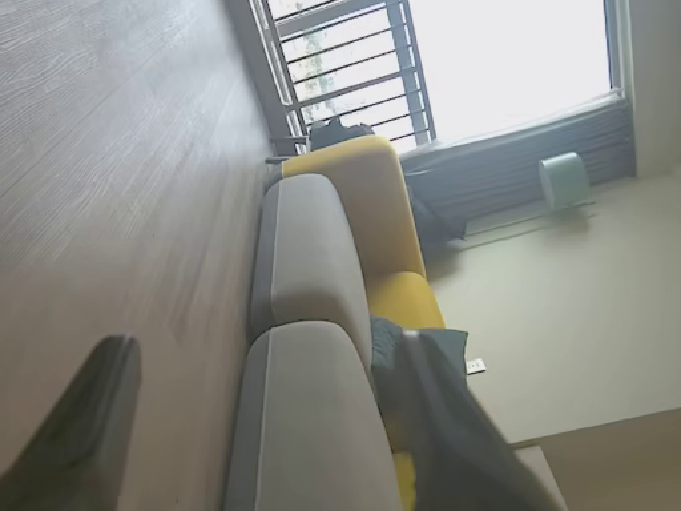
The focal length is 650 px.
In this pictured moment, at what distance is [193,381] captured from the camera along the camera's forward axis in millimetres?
1475

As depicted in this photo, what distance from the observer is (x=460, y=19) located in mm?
3741

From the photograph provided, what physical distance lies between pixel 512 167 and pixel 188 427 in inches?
117.98

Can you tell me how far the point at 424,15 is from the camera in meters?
3.719

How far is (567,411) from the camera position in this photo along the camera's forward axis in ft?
8.180

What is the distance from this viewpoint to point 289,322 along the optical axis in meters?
1.999

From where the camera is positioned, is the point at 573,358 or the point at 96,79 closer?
the point at 96,79

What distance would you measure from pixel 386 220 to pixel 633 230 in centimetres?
141.5

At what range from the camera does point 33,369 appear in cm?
88.4

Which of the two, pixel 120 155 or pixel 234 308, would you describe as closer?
pixel 120 155

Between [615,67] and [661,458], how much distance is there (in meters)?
2.321

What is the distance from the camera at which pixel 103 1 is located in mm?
1562

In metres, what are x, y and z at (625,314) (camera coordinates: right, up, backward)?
(1.240, -0.261, -2.952)

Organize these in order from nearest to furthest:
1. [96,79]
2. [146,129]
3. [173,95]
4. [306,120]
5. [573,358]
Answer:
[96,79]
[146,129]
[173,95]
[573,358]
[306,120]

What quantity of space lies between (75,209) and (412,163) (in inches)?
116.65

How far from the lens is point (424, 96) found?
3902mm

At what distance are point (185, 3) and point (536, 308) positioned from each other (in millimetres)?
2025

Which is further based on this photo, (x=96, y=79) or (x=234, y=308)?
(x=234, y=308)

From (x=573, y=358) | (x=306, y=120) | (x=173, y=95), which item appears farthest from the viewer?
(x=306, y=120)

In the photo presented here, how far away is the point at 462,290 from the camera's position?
3.343 meters

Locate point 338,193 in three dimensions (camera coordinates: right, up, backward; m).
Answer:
(-0.017, 0.267, -2.828)

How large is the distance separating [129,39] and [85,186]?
66.0cm

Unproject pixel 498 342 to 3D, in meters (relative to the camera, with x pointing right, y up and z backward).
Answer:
(0.686, -0.386, -2.939)
